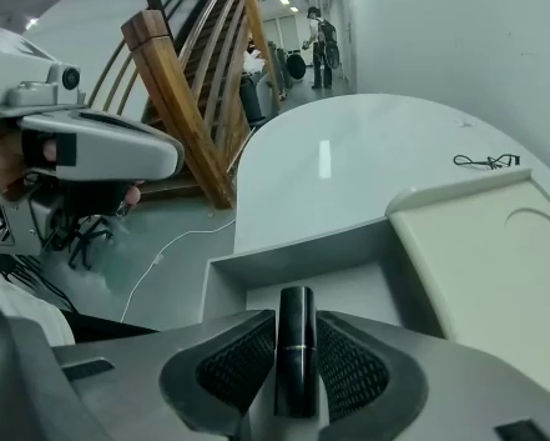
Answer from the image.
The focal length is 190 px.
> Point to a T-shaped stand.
I can't spot any T-shaped stand.
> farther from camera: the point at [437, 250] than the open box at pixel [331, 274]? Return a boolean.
False
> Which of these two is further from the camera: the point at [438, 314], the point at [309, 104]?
The point at [309, 104].
